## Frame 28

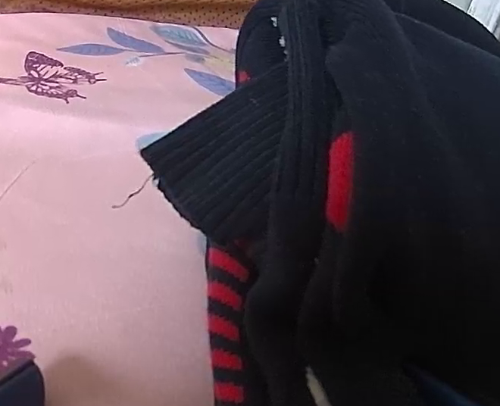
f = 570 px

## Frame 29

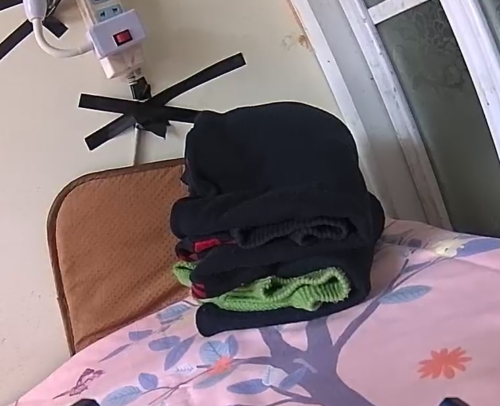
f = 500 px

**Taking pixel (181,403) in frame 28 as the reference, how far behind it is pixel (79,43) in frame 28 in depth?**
around 19.6 centimeters

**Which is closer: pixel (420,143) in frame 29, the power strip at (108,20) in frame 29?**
the power strip at (108,20) in frame 29

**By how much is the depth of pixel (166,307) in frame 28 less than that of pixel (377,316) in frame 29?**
18.3 centimeters

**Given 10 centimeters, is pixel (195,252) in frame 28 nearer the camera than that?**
no

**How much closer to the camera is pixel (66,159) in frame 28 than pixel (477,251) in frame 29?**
15.5 centimeters

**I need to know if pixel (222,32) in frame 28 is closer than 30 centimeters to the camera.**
no

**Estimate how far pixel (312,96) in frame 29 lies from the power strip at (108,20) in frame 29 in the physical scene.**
around 30.3 centimeters

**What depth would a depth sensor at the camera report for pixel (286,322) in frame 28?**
around 12.4 centimeters

